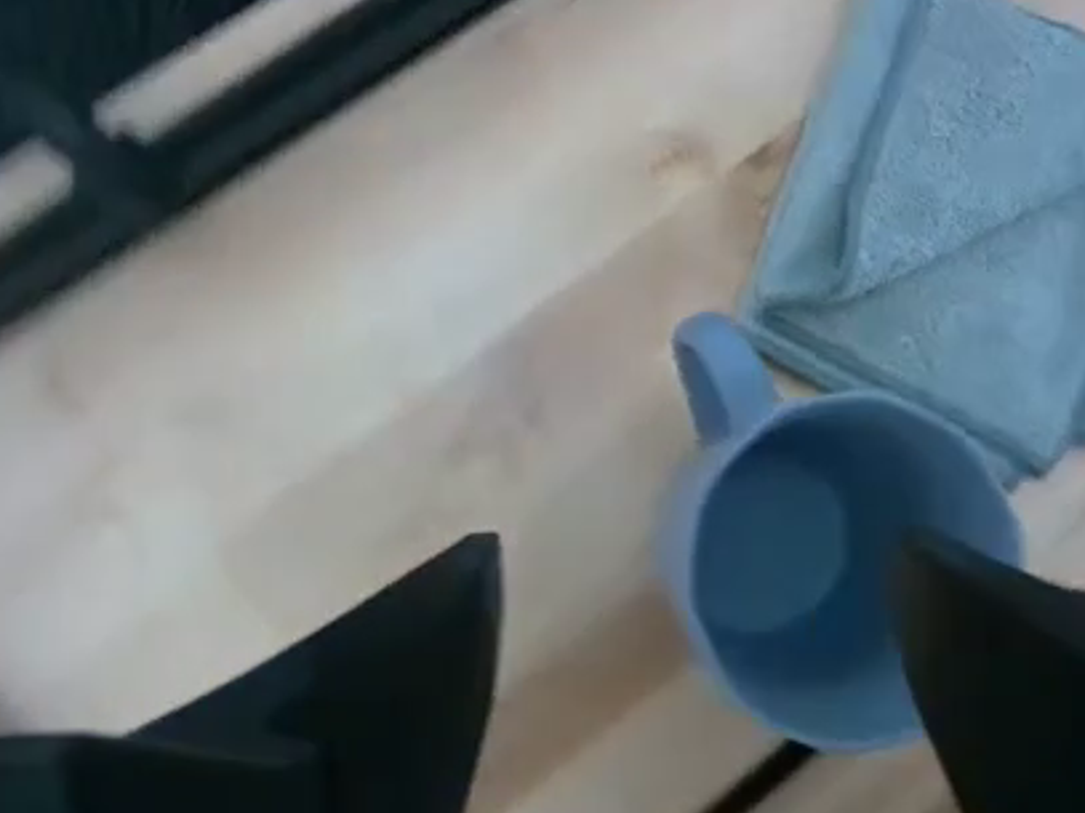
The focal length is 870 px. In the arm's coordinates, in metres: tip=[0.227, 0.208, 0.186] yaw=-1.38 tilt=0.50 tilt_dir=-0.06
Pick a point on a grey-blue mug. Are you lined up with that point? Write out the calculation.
Grey-blue mug: pixel (833, 569)
Spot straight below the gripper: (566, 543)
Offset right in the picture ≈ 0.094 m
Offset up in the picture ≈ -0.009 m
Picture right, in the arm's axes = (cos(yaw), sin(yaw)) = (cos(-1.38), sin(-1.38)) = (0.190, -0.982)
Picture up, in the arm's axes = (-sin(yaw), cos(yaw)) = (0.982, 0.190)
Move = offset right × picture right + offset up × picture up = 0.094 × (0.190, -0.982) + (-0.009) × (0.982, 0.190) = (0.009, -0.094) m
Goal = tip + move = (0.227, 0.208) + (0.009, -0.094) = (0.236, 0.114) m
Distance to move = √(0.009² + (-0.094)²) = 0.094 m
Lined up (within 0.02 m)? 0.094 ≥ 0.02, so no
